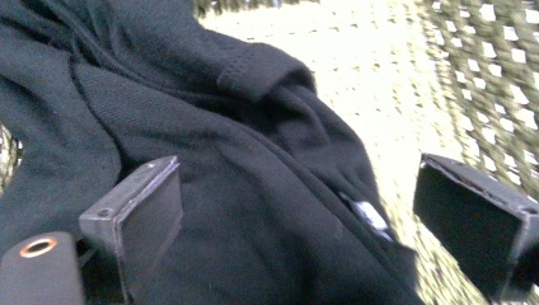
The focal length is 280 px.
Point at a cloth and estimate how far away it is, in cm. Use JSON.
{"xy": [210, 191], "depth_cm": 13.5}
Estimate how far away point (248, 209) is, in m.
0.13
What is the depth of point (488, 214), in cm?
6.5
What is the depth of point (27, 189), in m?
0.12
